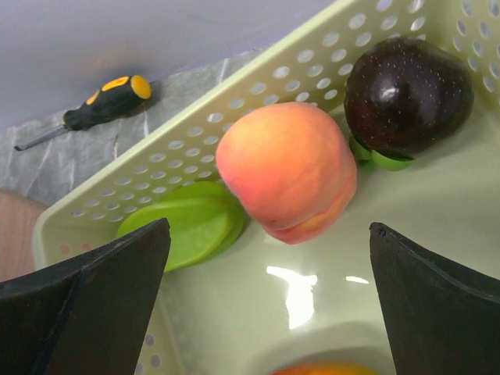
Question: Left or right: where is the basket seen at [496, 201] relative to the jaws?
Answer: Right.

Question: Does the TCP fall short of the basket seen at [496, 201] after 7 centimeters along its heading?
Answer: No.

